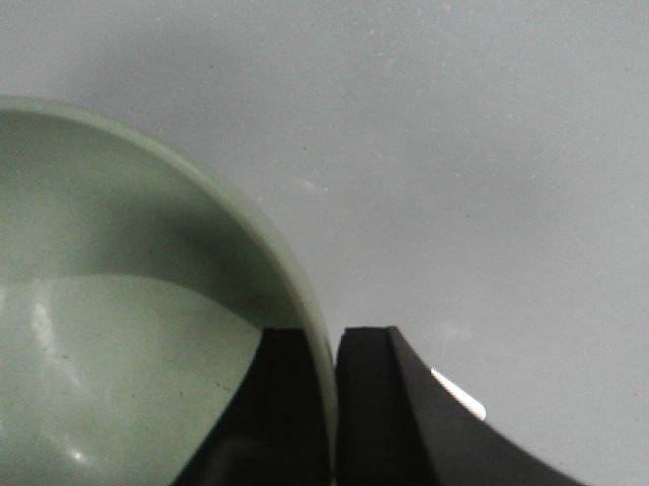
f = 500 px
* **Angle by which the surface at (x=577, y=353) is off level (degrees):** 0°
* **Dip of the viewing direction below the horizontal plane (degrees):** 83°
